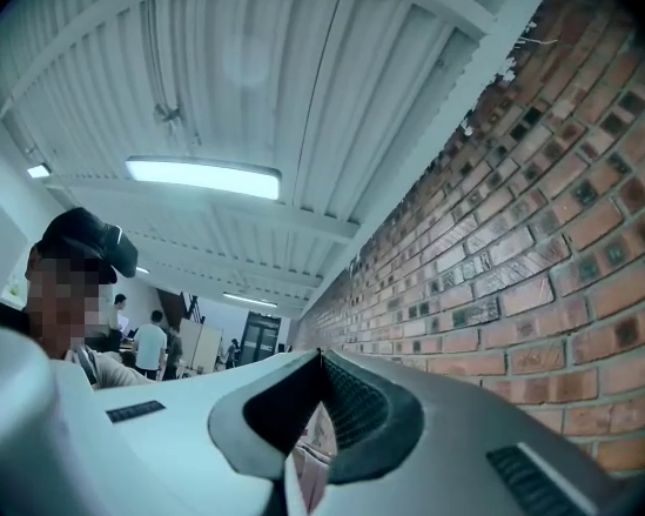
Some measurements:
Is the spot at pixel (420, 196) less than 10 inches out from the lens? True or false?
false
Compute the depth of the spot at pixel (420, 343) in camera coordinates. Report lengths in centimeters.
50.0 centimeters
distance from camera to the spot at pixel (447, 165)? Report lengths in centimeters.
54.2 centimeters
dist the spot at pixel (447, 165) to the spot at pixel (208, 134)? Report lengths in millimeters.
1460 millimeters
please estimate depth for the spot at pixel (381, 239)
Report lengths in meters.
0.966 meters
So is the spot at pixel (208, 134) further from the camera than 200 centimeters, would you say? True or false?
false
